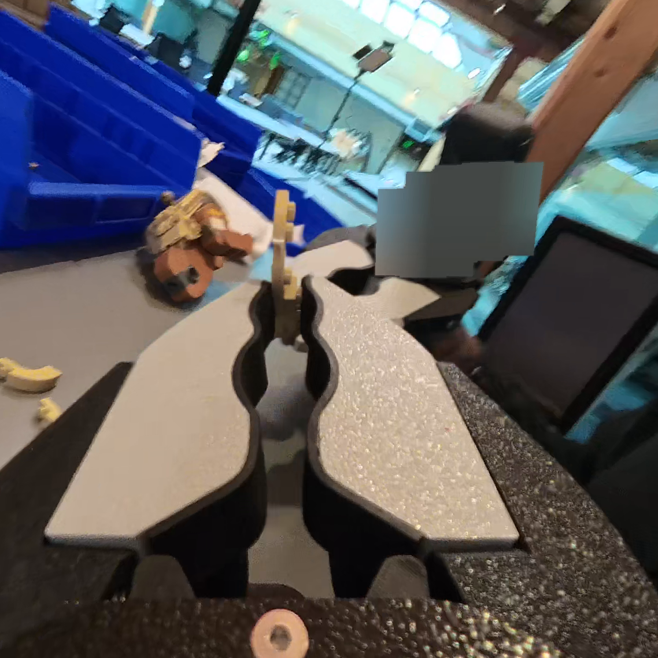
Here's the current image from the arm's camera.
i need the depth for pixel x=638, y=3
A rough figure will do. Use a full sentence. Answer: In camera coordinates, pixel x=638, y=3 has a depth of 142 centimeters.
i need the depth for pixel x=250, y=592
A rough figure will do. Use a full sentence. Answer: In camera coordinates, pixel x=250, y=592 has a depth of 19 centimeters.
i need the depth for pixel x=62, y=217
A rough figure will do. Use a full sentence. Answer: In camera coordinates, pixel x=62, y=217 has a depth of 28 centimeters.
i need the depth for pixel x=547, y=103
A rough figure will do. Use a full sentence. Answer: In camera coordinates, pixel x=547, y=103 has a depth of 156 centimeters.
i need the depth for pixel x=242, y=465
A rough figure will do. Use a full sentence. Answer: In camera coordinates, pixel x=242, y=465 has a depth of 7 centimeters.
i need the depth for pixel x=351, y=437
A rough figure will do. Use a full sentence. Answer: In camera coordinates, pixel x=351, y=437 has a depth of 8 centimeters.
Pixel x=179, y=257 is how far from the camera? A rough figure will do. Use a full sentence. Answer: Relative to the camera, pixel x=179, y=257 sits at a depth of 35 centimeters.
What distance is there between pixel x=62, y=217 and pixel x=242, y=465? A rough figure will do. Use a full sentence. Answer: The Euclidean distance from pixel x=62, y=217 to pixel x=242, y=465 measures 28 centimeters.
